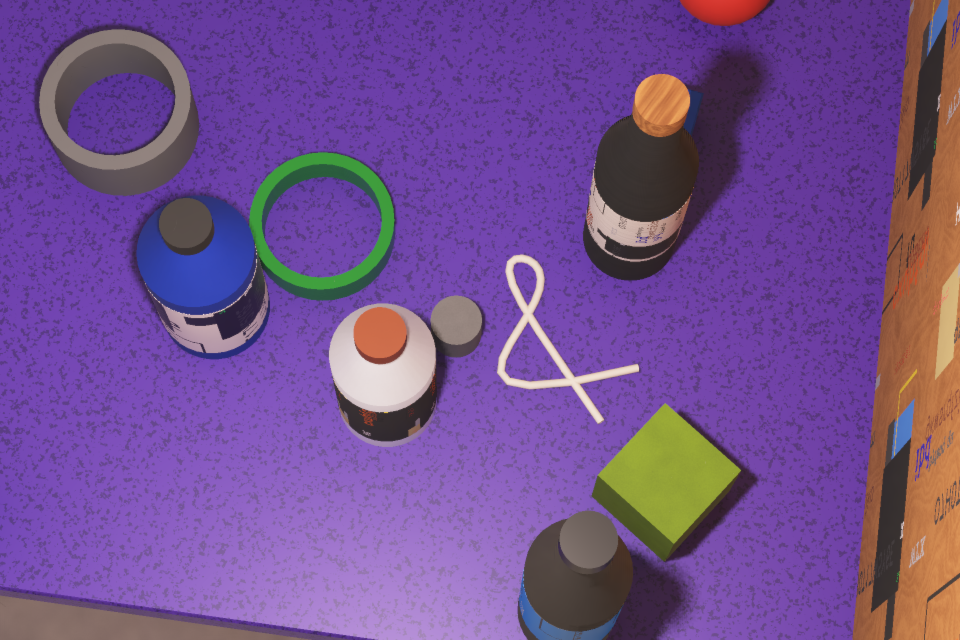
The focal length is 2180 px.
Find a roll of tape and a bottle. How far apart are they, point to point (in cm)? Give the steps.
Roll of tape: at (96, 66), depth ≈ 140.9 cm
Bottle: at (204, 276), depth ≈ 125.3 cm
Gap in the image plane ≈ 16.5 cm
Depth gap = 140.9 − 125.3 = 15.6 cm
Total distance = √(gap in the image plane² + depth gap²) = √(16.5² + 15.6²) = 22.7 cm
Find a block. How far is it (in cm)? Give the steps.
Pixel: (664, 482)
Edge pixels: (625, 446), (703, 517)
Size in pixels = √((703 − 625)² + (517 − 446)²) = 105 px
Real size ≈ 6.3 cm
Depth = focal length × real size ÷ size in pixels = 2180 × 6.3 ÷ 105 = 130.8 cm
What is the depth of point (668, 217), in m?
1.286
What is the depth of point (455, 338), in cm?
135.0
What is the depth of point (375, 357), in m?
1.222
